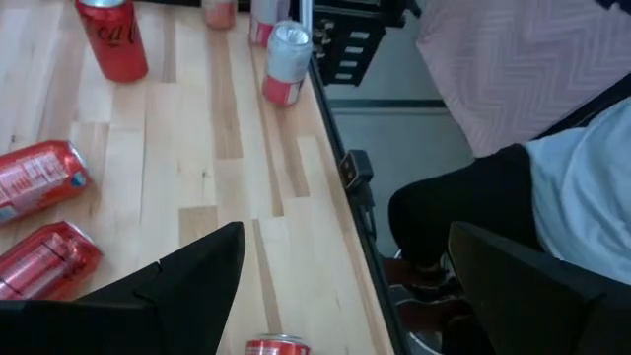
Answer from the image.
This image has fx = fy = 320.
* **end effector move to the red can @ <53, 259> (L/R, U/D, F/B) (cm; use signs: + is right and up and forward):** -25, -11, +14
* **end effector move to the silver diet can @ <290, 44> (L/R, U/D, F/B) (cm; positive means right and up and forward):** -5, +8, +40
